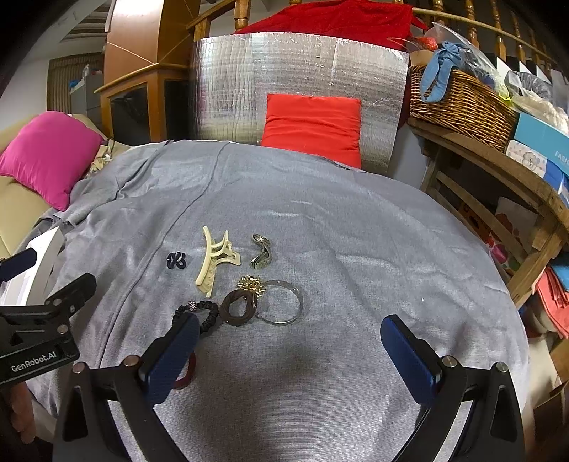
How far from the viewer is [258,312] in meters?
0.251

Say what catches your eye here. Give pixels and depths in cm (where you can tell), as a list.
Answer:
- brown hair tie (239, 308)
- silver bangle (285, 302)
- grey cloth (356, 227): 40.4 cm
- black scrunchie (199, 313)
- wicker basket (459, 103)
- gold brooch (251, 284): 27.7 cm

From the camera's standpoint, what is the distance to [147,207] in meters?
0.436

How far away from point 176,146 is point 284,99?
0.493 m

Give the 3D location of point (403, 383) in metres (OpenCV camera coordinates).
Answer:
(0.125, 0.145, 0.182)

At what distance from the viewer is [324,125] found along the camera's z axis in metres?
0.756

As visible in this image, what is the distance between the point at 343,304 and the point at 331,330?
1.62 inches

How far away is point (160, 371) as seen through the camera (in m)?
0.063

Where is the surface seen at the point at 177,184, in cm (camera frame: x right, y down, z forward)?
(-31.9, -18.9, 55.1)

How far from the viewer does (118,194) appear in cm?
50.5

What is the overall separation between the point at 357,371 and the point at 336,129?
83.3 centimetres

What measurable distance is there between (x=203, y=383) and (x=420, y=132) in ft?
3.500

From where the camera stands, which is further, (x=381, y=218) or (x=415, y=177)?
(x=415, y=177)

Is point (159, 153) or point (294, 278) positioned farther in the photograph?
point (159, 153)

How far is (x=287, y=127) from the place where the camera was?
769 millimetres

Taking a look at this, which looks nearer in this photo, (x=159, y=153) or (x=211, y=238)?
(x=211, y=238)

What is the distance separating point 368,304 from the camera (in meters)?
0.267

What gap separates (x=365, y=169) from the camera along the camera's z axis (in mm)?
971
